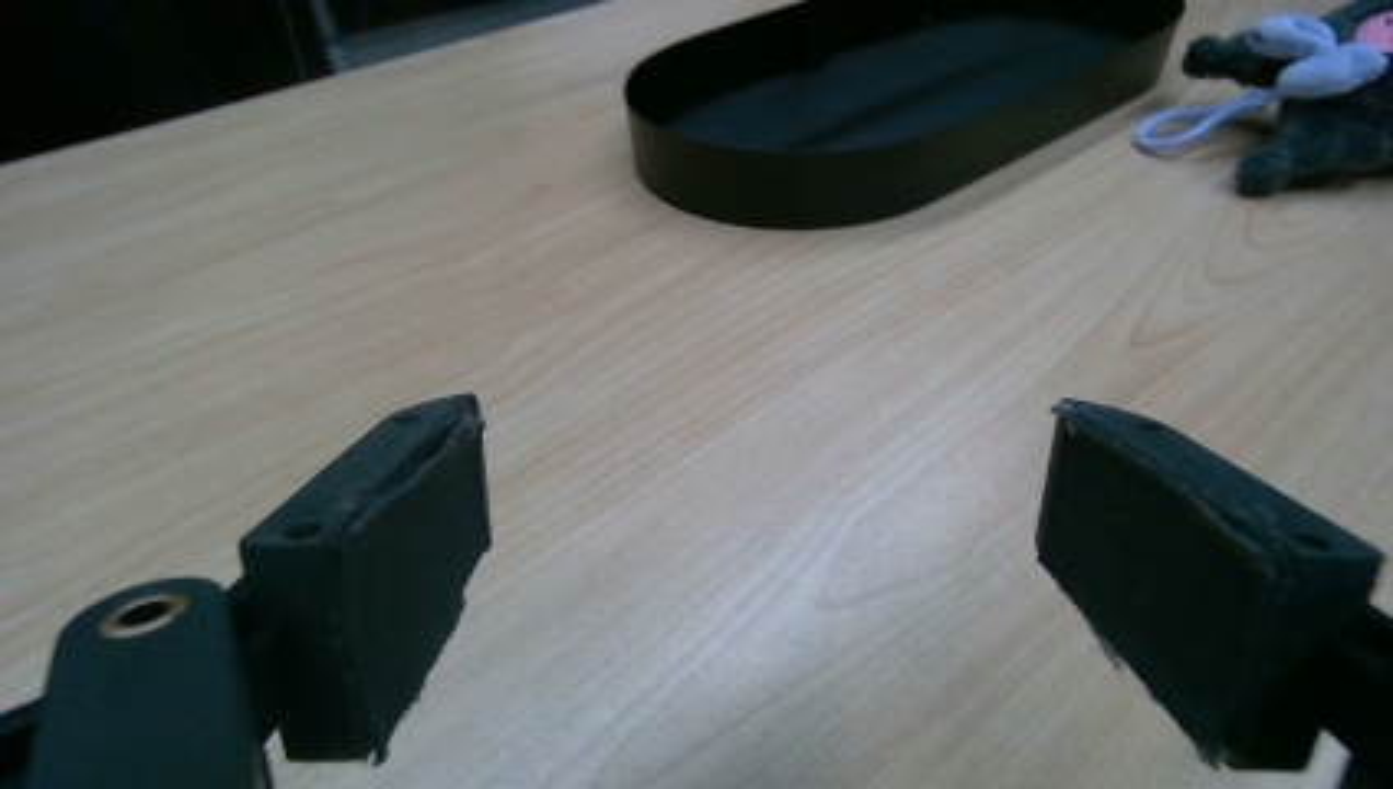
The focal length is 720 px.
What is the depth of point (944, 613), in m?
0.149
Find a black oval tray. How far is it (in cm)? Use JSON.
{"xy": [829, 110], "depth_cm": 34.2}
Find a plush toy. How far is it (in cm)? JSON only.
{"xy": [1309, 60], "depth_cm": 25.3}
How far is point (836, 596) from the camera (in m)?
0.154
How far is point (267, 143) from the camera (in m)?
0.364
